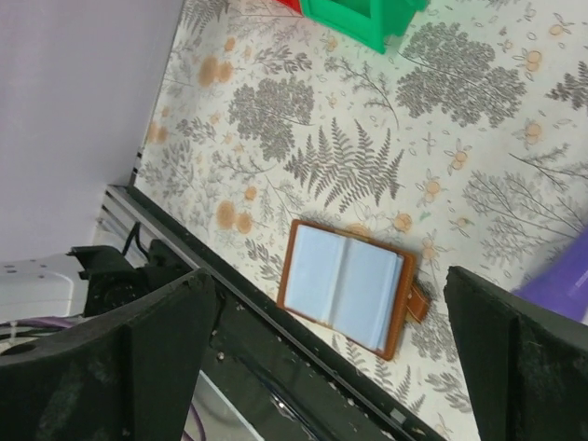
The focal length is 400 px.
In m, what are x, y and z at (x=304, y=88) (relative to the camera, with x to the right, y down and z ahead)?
(0.013, -0.156, 0.477)

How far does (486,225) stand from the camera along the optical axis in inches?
12.82

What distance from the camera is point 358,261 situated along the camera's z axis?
39.7cm

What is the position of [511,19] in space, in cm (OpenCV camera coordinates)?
(18.3, -17.0, 32.3)

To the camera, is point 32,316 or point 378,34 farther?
point 32,316

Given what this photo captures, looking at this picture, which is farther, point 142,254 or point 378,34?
point 142,254

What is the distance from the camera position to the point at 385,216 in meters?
0.392

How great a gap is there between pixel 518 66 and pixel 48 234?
79.4 cm

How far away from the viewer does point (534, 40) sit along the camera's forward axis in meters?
0.309

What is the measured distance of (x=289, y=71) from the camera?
49.5 cm

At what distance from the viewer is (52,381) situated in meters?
0.067

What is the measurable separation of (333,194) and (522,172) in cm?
19.2

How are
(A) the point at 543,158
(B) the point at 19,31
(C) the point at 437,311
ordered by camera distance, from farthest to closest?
1. (B) the point at 19,31
2. (C) the point at 437,311
3. (A) the point at 543,158

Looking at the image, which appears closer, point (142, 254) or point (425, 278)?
point (425, 278)

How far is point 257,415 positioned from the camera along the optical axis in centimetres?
48.9

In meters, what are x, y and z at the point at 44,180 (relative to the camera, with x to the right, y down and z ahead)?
(-0.425, -0.068, 0.729)

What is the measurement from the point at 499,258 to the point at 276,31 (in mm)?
386

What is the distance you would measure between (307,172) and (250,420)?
1.021ft

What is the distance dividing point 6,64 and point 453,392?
0.731 metres

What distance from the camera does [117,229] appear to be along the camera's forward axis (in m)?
0.769

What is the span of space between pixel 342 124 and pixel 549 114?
20.2 centimetres

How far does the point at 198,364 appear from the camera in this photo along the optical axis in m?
0.133

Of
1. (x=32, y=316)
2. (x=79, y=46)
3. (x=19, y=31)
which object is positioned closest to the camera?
(x=32, y=316)
